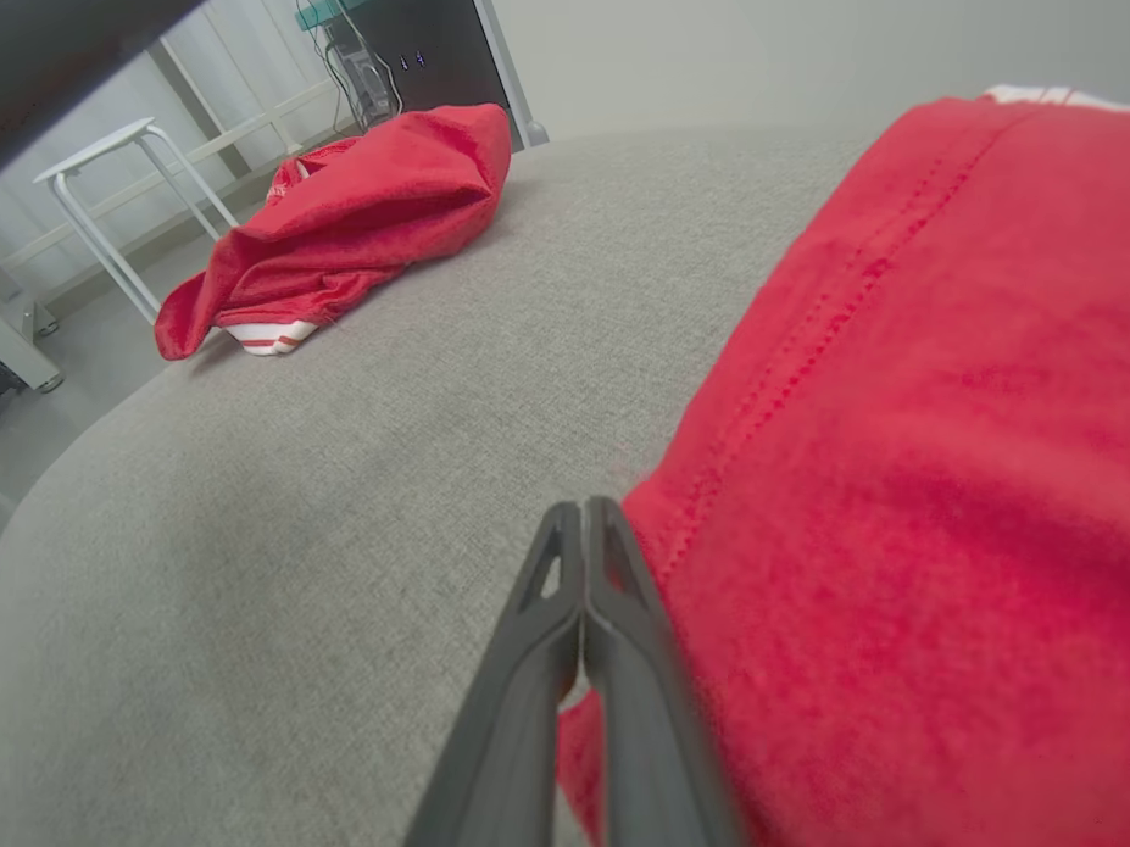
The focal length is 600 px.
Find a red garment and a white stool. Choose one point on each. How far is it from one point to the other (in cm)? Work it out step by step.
Red garment: pixel (390, 207), depth ≈ 29.0 cm
White stool: pixel (129, 137), depth ≈ 118.7 cm
Gap in the image plane ≈ 96.7 cm
Depth gap = 118.7 - 29.0 = 89.7 cm
Total distance = √(gap in the image plane² + depth gap²) = √(96.7² + 89.7²) = 131.9 cm
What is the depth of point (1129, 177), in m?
0.089
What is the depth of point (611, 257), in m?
0.242
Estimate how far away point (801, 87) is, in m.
0.620
